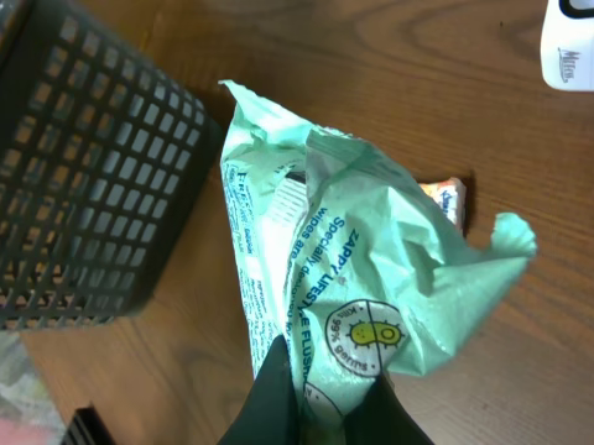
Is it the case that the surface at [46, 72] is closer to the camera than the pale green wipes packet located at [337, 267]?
no
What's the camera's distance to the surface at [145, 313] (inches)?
23.3 in or so.
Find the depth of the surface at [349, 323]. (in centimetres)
It's about 7.3 cm away.
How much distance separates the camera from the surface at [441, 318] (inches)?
3.0 in.
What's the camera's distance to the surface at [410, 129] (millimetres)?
404 mm, roughly.
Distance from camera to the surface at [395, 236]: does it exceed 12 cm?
no
